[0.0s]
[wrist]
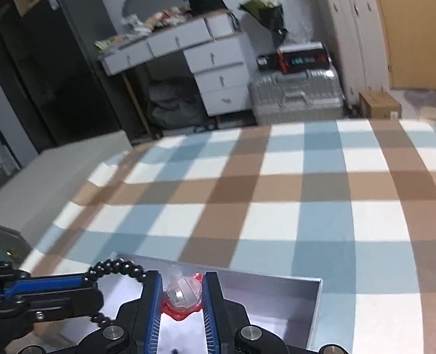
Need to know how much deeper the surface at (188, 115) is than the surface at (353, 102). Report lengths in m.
0.50 meters
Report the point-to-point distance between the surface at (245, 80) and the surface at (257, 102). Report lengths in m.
0.28 meters
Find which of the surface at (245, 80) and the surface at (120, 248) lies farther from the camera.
the surface at (245, 80)
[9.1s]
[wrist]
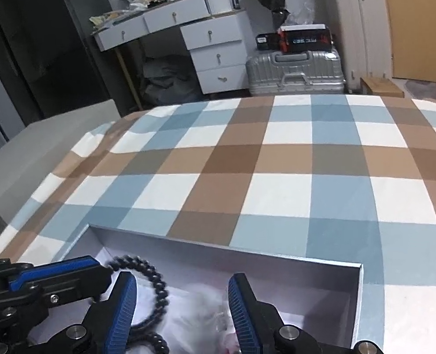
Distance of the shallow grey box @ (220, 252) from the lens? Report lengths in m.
0.14 meters
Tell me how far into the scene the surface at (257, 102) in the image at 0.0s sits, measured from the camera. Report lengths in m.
1.37 meters
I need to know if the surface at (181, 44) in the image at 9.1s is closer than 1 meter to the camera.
no
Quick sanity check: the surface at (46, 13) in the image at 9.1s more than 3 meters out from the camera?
no
